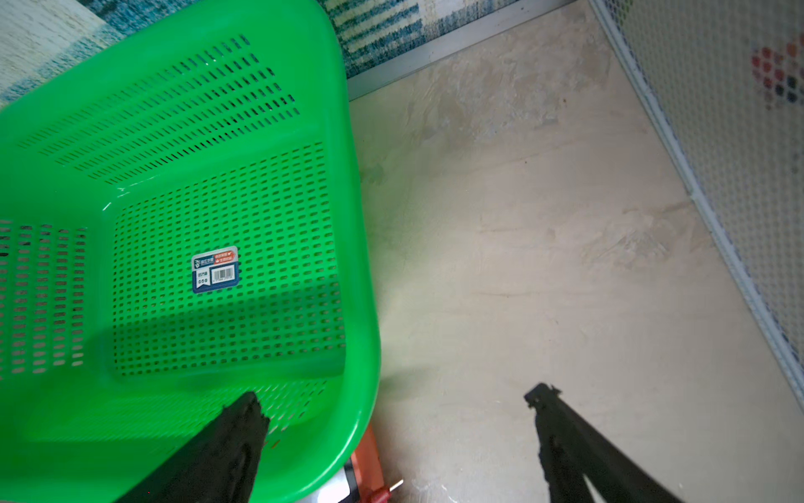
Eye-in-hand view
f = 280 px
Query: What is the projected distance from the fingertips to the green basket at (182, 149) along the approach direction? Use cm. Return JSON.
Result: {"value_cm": 21.1}
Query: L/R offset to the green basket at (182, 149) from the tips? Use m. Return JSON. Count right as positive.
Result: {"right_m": -0.203}
